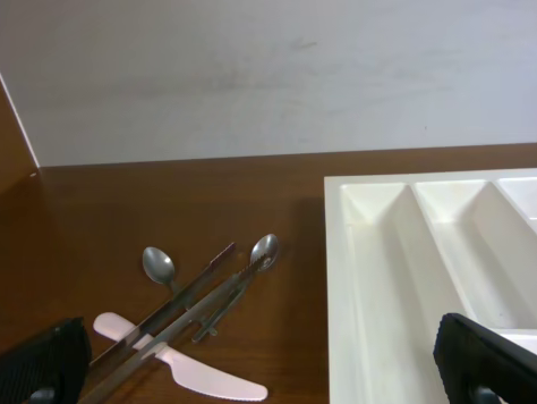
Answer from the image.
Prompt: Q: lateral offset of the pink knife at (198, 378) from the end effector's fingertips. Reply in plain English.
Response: 4.9 cm left.

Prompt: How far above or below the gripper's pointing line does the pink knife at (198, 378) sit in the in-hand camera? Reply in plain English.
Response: Should be 16.2 cm down.

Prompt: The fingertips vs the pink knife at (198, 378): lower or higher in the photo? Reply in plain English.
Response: The fingertips are higher in the photo.

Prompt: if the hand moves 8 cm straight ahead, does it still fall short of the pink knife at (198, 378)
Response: Yes

